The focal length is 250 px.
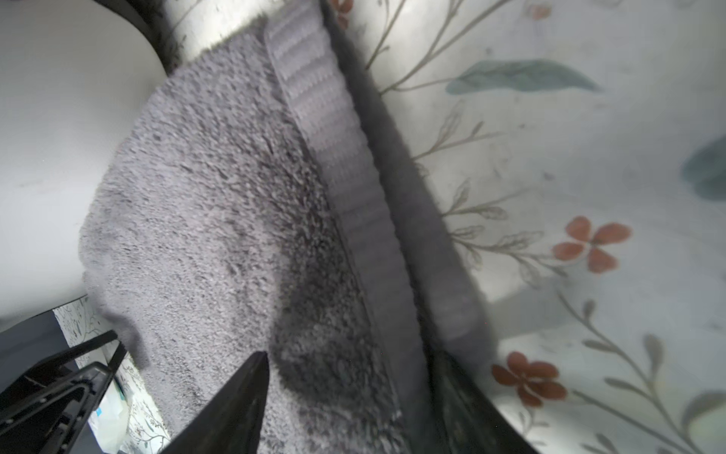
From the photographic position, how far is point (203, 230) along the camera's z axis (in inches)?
3.87

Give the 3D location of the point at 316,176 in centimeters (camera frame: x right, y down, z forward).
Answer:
(-1.0, -1.2, 7.5)

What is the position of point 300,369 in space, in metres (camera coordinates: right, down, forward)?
(-0.018, 0.050, 0.091)

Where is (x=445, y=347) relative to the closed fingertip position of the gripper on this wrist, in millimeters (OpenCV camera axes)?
(37, -6, 1)

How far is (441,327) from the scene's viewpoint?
0.095m

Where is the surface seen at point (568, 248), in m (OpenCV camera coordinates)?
(0.061, 0.007, 0.071)

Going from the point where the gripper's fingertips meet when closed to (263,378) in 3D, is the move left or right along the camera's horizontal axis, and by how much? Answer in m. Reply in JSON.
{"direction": "left", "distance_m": 0.030}

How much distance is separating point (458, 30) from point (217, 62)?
7.2 centimetres

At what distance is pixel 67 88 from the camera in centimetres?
9.2

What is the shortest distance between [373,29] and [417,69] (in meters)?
0.020

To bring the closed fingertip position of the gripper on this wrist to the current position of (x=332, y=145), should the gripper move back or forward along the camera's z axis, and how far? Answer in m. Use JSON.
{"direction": "back", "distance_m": 0.021}

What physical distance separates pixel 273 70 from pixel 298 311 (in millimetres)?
71

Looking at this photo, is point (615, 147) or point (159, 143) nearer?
point (615, 147)

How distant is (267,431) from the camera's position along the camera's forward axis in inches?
4.57

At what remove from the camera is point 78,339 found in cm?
49.4

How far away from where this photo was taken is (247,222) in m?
0.087

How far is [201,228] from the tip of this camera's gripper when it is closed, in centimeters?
7.4

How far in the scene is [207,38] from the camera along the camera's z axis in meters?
0.123

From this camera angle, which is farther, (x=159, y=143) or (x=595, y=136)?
(x=159, y=143)

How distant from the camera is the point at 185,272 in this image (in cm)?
11.6

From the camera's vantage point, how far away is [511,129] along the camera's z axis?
0.234ft

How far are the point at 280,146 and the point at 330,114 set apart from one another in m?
0.018

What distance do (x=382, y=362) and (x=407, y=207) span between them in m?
0.048

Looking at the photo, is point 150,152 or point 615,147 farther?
point 150,152

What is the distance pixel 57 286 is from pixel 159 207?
0.484ft
